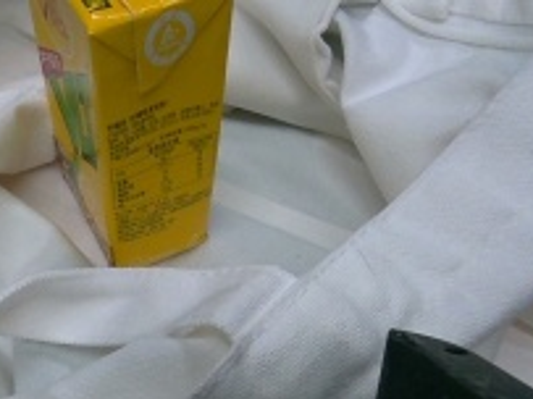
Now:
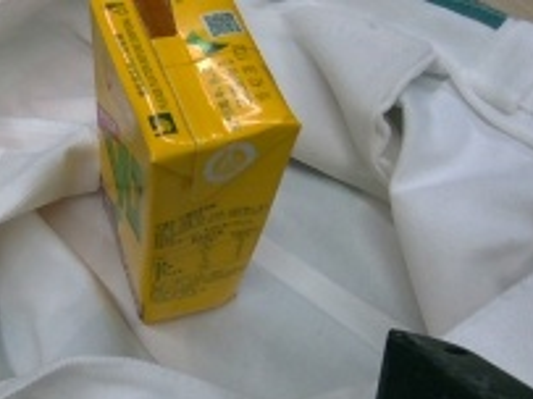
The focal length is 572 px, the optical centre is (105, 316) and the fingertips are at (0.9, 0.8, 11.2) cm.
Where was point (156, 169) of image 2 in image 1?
[95, 45]
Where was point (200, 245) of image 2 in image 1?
[158, 157]
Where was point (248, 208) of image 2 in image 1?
[199, 107]
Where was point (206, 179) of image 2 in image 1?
[149, 61]
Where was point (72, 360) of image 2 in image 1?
[37, 277]
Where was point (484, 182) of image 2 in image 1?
[433, 78]
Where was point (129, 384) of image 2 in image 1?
[102, 296]
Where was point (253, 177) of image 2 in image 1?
[197, 62]
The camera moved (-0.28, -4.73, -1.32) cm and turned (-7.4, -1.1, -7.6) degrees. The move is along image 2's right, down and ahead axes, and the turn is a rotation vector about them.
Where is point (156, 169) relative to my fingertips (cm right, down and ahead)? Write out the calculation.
Same point in image 1: (95, 45)
Lens distortion: small
Corrected for the turn = (95, 45) rotated by (7.4, 1.1, 7.6) degrees = (149, -50)
Disparity in y = -50 − 169 = -219 px
Pixels from centre = -50 − 316 = -366 px
Depth = (focal length × move down − pixels from centre × move ahead) / disparity = (572 × (-4.73) − (-366) × (-1.32)) / (-219) = (-2705.56 − 483.12) / (-219) = -3188.68 / (-219) = 14.6 cm
Right of the camera = (x − centre x) × depth / focal length = (156 − 105) × 14.6 / 572 = 1.3 cm
Down from the camera = (y − centre y) × depth / focal length = (169 − 316) × 14.6 / 572 = -3.8 cm
From the fingertips = (right, down, depth) − fingertips = (1.3, -3.8, 14.6) − (0.9, 0.8, 11.2) = (0.4, -4.6, 3.4) cm
Would the fingertips close on that exact spot? no
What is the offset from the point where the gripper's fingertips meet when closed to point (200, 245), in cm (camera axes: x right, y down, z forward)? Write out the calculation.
Same point in image 1: (158, 157)
Lens distortion: small
Corrected for the turn = (158, 157) rotated by (7.4, 1.1, 7.6) degrees = (198, 83)
Disparity in y = 83 − 245 = -162 px
Pixels from centre = 83 − 316 = -233 px
Depth = (focal length × move down − pixels from centre × move ahead) / disparity = (572 × (-4.73) − (-233) × (-1.32)) / (-162) = (-2705.56 − 307.56) / (-162) = -3013.12 / (-162) = 18.6 cm
Right of the camera = (x − centre x) × depth / focal length = (200 − 105) × 18.6 / 572 = 3.1 cm
Down from the camera = (y − centre y) × depth / focal length = (245 − 316) × 18.6 / 572 = -2.3 cm
From the fingertips = (right, down, depth) − fingertips = (3.1, -2.3, 18.6) − (0.9, 0.8, 11.2) = (2.2, -3.1, 7.4) cm
Would the fingertips close on that exact spot? no
